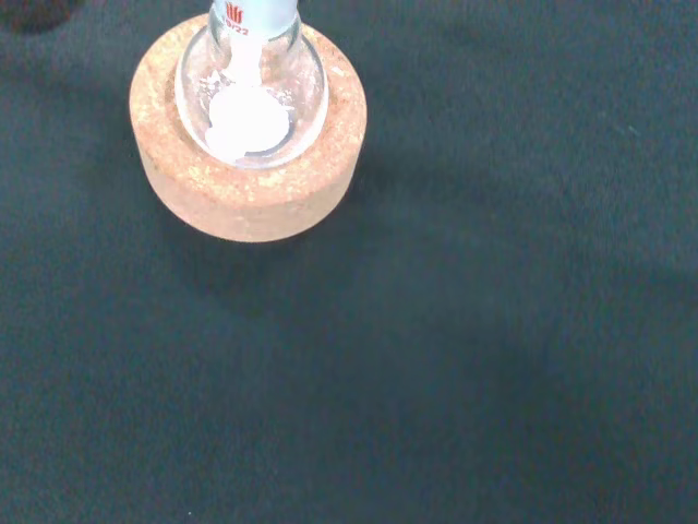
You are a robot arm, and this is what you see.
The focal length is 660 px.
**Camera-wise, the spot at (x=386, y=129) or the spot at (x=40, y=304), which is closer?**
The spot at (x=40, y=304).

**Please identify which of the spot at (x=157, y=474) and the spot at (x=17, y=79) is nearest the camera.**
The spot at (x=157, y=474).

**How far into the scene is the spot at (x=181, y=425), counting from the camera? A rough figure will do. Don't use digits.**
Two hundred ten millimetres.

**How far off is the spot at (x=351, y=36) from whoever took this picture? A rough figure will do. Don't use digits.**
Two hundred seventy-nine millimetres.

